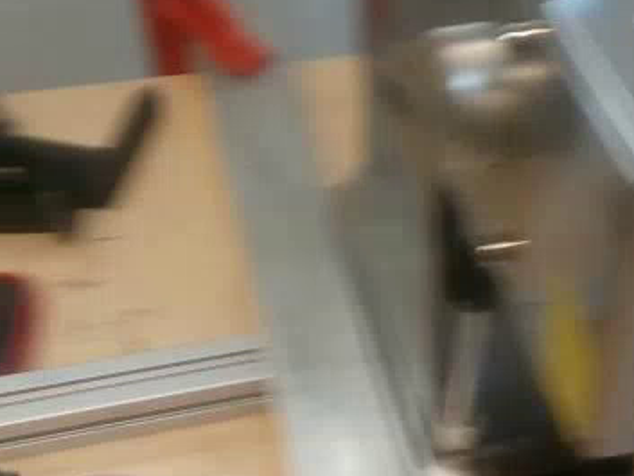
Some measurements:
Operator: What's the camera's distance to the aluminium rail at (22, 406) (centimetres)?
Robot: 52.3 cm
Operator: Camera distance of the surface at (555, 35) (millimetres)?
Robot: 234 mm
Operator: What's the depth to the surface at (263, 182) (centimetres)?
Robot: 58.7 cm
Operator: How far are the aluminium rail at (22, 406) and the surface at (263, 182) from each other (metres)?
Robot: 0.169 m
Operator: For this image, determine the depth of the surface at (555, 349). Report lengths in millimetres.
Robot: 268 mm
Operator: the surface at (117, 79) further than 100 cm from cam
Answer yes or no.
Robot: no
